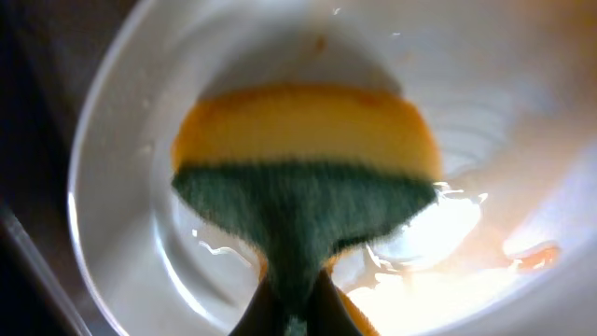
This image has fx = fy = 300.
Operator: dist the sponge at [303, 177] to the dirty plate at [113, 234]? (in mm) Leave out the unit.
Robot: 65
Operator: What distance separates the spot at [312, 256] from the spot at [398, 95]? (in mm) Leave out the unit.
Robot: 50
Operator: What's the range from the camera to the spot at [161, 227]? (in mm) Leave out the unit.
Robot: 98
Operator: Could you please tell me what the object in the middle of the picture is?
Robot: A sponge
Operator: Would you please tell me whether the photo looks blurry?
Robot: Yes, it does.
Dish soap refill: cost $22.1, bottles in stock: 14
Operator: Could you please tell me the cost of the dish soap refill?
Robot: $22.1
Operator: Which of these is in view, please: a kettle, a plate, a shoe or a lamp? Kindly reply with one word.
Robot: Plate
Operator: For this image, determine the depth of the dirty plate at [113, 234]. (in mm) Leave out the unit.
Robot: 95
